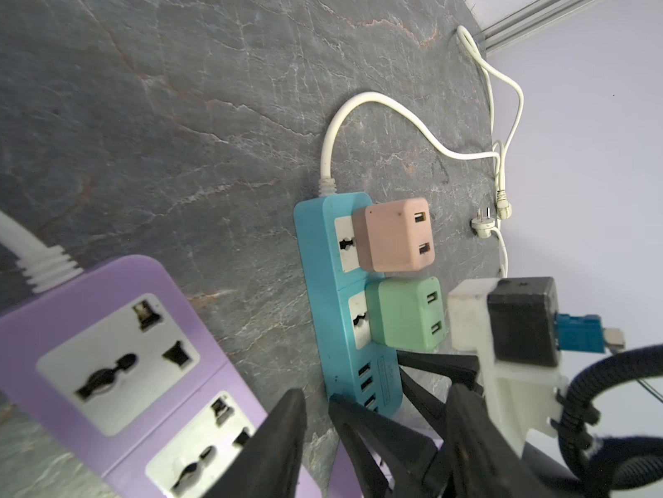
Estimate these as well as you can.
Centring the purple socket strip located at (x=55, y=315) horizontally in the frame: does it need to travel right or left?
right
in the picture, is the purple socket strip down or up relative to the plugged pink block located at (x=392, y=227)?
down
Horizontally in the image, which side of the plugged pink block located at (x=392, y=227) is the gripper on?
left
